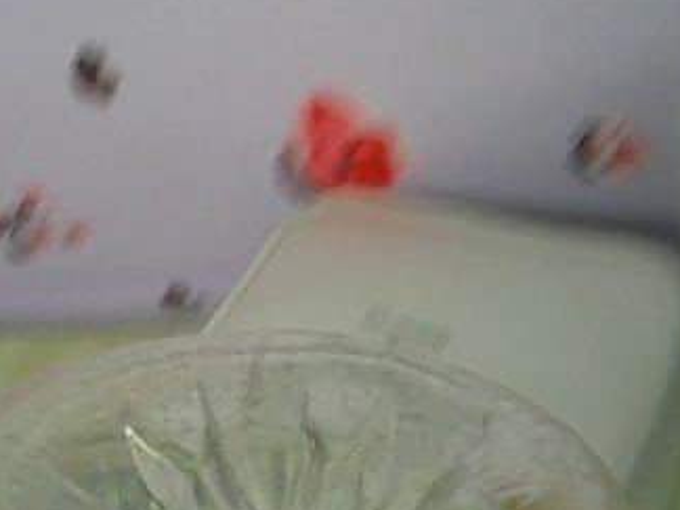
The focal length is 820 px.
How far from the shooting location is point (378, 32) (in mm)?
451

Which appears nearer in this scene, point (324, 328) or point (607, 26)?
point (607, 26)

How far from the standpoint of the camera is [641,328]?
40.9cm

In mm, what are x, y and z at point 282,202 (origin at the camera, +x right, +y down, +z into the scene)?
(-42, -37, 577)

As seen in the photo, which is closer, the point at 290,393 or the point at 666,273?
the point at 290,393

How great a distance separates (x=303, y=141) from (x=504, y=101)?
0.424 ft

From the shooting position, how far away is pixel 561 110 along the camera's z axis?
469 millimetres

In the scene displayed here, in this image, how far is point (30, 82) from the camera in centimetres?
53.6

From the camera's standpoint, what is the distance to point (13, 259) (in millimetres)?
711

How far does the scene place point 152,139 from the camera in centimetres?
55.4

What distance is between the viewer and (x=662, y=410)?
15.42 inches

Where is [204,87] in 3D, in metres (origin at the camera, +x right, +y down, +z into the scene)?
(-0.086, -0.106, 0.508)

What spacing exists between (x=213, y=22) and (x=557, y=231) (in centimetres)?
22.9

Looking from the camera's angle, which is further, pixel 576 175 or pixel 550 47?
pixel 576 175

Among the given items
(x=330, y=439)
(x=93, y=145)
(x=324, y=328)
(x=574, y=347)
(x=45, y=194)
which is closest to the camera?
(x=330, y=439)

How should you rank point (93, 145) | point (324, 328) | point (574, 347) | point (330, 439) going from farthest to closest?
point (93, 145)
point (324, 328)
point (574, 347)
point (330, 439)

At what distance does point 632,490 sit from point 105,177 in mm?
404

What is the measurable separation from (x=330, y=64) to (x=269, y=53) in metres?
0.04

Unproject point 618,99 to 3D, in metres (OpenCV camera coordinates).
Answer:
(0.148, -0.084, 0.456)

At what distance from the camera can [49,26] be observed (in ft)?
1.62

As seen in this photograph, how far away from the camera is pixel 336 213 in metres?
0.54

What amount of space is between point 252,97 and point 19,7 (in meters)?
0.16

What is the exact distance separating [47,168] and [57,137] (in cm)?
4.1
